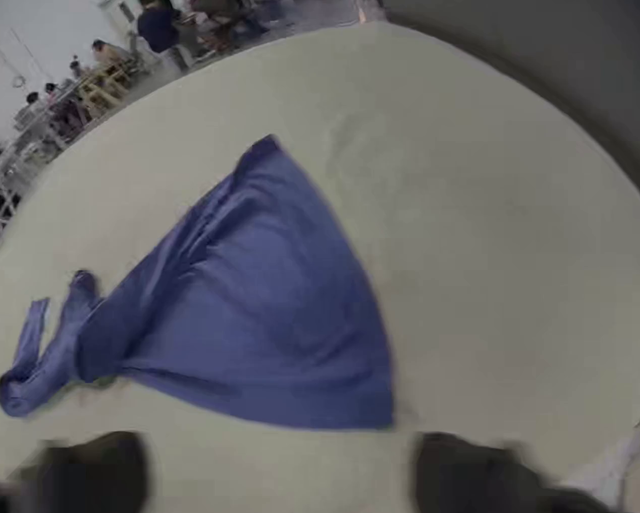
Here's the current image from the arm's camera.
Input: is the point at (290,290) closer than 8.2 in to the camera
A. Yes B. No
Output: B.
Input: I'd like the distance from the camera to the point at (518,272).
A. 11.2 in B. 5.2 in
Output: A.
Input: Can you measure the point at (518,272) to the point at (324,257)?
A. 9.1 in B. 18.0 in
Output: A.
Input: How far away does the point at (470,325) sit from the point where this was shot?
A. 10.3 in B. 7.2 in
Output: A.
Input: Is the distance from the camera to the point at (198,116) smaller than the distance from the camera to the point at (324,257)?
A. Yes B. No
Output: B.
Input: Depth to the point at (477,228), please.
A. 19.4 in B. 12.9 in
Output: B.
